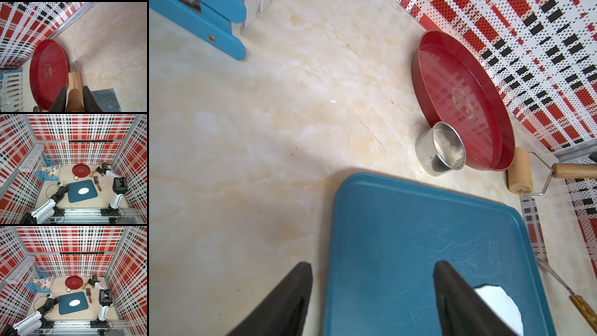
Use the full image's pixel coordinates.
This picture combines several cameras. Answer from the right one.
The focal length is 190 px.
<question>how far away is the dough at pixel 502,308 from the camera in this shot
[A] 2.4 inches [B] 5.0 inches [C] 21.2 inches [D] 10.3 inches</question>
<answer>[D]</answer>
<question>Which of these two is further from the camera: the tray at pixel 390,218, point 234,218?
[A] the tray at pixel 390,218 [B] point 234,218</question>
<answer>[A]</answer>
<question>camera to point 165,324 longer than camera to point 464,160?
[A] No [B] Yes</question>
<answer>[A]</answer>
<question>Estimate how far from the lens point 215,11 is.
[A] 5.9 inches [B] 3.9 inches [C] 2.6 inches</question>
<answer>[A]</answer>
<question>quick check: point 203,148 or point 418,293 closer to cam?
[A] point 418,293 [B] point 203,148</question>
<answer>[B]</answer>
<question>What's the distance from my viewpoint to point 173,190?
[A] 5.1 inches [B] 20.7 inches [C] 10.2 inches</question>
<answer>[A]</answer>
